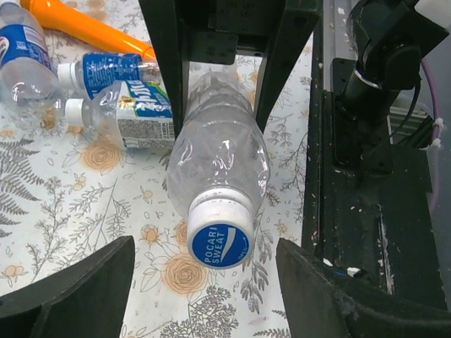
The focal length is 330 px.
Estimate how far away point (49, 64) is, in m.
0.40
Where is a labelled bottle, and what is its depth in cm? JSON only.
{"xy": [132, 110], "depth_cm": 33.6}
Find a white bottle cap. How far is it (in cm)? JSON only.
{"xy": [220, 223], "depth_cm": 13.5}
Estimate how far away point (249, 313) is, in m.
0.30
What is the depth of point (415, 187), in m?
0.38
